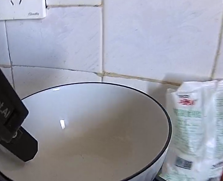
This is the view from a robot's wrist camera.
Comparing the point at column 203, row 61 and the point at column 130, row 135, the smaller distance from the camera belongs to the point at column 130, row 135.
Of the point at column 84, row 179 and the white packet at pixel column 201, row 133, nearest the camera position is the point at column 84, row 179.
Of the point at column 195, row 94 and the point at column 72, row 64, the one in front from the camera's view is the point at column 195, row 94.
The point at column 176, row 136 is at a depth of 28.3 centimetres.
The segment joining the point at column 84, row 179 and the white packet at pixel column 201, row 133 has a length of 19.1 centimetres.
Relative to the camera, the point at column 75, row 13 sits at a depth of 29.0 centimetres.
